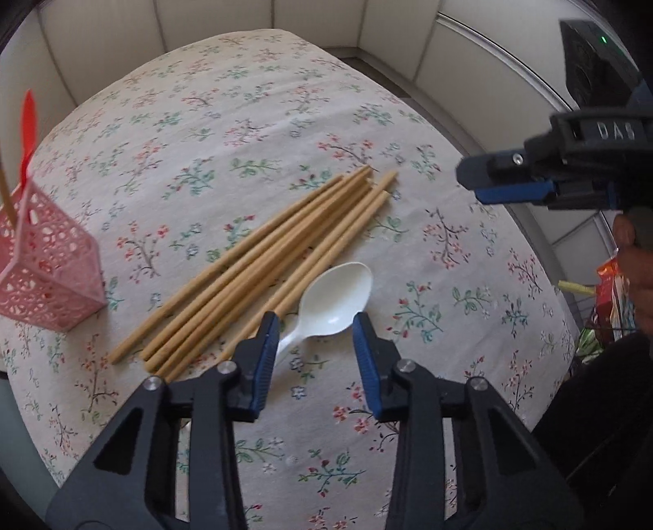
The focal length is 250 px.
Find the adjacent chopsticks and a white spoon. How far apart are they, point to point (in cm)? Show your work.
Adjacent chopsticks: pixel (261, 265), depth: about 16.2 cm
White spoon: pixel (333, 300), depth: about 15.1 cm
Gap across the image: about 5.0 cm
Depth gap = 16.2 - 15.1 = 1.1 cm
Straight-line distance = sqrt(gap across the image^2 + depth gap^2) = sqrt(5.0^2 + 1.1^2) = 5.1 cm
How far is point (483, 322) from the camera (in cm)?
16.7
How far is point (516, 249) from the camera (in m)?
0.20
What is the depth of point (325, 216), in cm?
18.1
